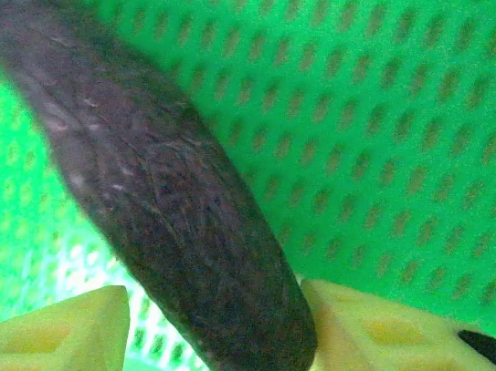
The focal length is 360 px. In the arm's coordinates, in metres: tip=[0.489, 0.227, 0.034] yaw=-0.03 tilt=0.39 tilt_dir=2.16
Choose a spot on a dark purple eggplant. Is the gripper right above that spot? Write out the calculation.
Dark purple eggplant: at (150, 174)
Where the gripper would land: (212, 298)
Gap right in the picture ≈ -0.008 m
Gap up in the picture ≈ 0.036 m
Picture right, in the arm's axes = (cos(yaw), sin(yaw)) = (cos(-0.03), sin(-0.03)) = (1.000, -0.030)
Picture up, in the arm's axes = (-sin(yaw), cos(yaw)) = (0.030, 1.000)
Move = gap right × picture right + gap up × picture up = -0.008 × (1.000, -0.030) + 0.036 × (0.030, 1.000) = (-0.007, 0.036) m
Goal = tip + move = (0.489, 0.227) + (-0.007, 0.036) = (0.482, 0.263) m
Distance to move = √((-0.007)² + 0.036²) = 0.037 m
Lined up (within 0.02 m)? 0.037 ≥ 0.02, so no
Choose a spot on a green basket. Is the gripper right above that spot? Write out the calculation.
Green basket: at (334, 60)
Where the gripper would land: (212, 298)
Gap right in the picture ≈ 0.030 m
Gap up in the picture ≈ 0.061 m
Picture right, in the arm's axes = (cos(yaw), sin(yaw)) = (cos(-0.03), sin(-0.03)) = (1.000, -0.030)
Picture up, in the arm's axes = (-sin(yaw), cos(yaw)) = (0.030, 1.000)
Move = gap right × picture right + gap up × picture up = 0.030 × (1.000, -0.030) + 0.061 × (0.030, 1.000) = (0.032, 0.060) m
Goal = tip + move = (0.489, 0.227) + (0.032, 0.060) = (0.521, 0.287) m
Distance to move = √(0.032² + 0.060²) = 0.068 m
Lined up (within 0.02 m)? 0.068 ≥ 0.02, so no
